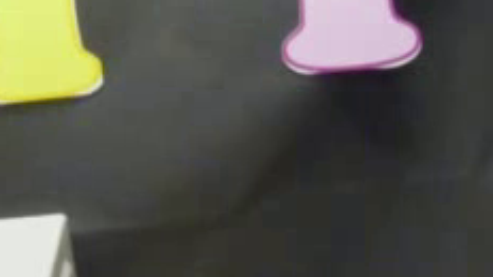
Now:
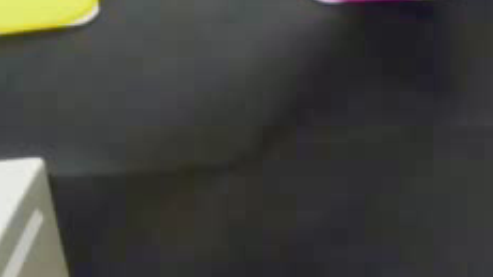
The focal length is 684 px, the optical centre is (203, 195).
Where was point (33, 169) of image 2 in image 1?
[58, 224]
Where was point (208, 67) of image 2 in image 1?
[200, 131]
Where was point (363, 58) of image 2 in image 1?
[336, 123]
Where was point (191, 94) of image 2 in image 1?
[185, 156]
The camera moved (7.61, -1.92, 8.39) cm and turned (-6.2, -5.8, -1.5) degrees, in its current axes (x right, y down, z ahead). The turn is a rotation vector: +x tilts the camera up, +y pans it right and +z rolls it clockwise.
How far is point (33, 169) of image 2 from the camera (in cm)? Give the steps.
Match in image 1: (58, 224)
Lens distortion: small
With the camera's turn undone = (58, 224) rotated by (6.2, 5.8, 1.5) degrees = (129, 147)
Shift in x = 129 - 33 = 96 px
Pixels from centre = 129 - 203 = -74 px
Depth = (focal length · move right - pixels from centre · move ahead) / shift = (684 · 7.61 - (-74) · 8.39) / 96 = (5205.24 - (-620.86)) / 96 = 5826.1 / 96 = 60.7 cm
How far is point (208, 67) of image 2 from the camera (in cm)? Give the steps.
Match in image 1: (200, 131)
Lens distortion: too large to triangulate
Depth by eye ≈ 70.3 cm
